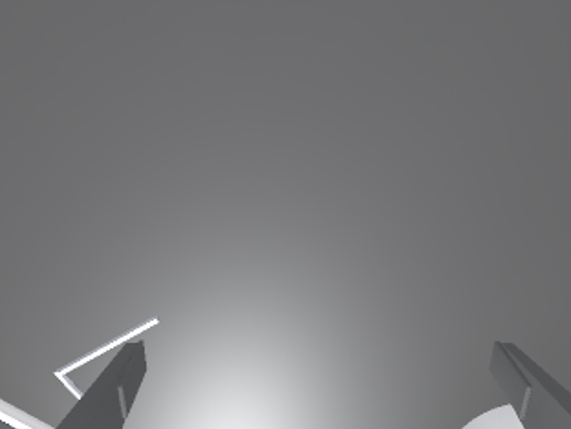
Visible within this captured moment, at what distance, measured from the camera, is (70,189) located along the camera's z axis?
0.161m

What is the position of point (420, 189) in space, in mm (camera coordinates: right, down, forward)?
(44, -8, 160)

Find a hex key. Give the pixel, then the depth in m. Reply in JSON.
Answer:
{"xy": [97, 352], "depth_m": 0.179}

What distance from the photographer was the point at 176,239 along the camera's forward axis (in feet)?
0.547

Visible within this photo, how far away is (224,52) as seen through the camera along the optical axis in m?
0.147

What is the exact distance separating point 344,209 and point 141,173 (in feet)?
0.223

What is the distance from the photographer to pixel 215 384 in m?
0.186

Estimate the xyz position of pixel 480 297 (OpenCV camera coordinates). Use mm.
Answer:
(69, 30, 173)

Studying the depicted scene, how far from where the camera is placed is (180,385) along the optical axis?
187 millimetres

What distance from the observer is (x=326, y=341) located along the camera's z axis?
179mm

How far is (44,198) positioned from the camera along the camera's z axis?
163 mm

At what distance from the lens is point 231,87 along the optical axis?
15.0cm
